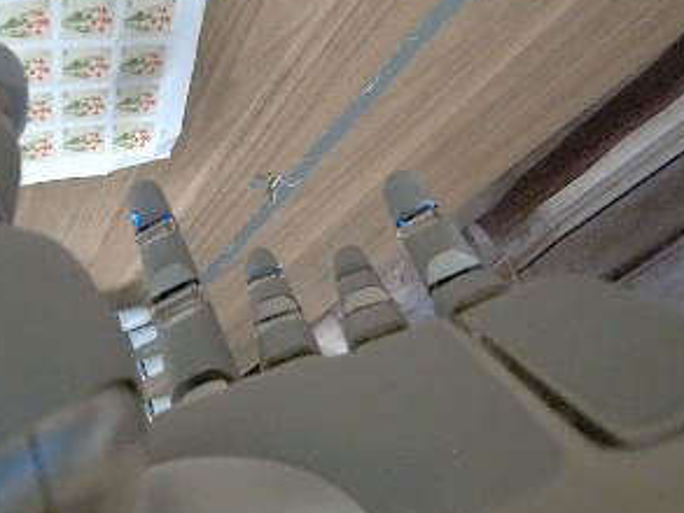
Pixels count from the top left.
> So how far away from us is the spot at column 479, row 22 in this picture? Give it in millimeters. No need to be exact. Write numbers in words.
three hundred seventeen millimetres
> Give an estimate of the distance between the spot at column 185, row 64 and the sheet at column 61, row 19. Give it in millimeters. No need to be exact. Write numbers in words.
sixty millimetres
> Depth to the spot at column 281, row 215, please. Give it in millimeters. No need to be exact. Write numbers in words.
three hundred ninety-five millimetres
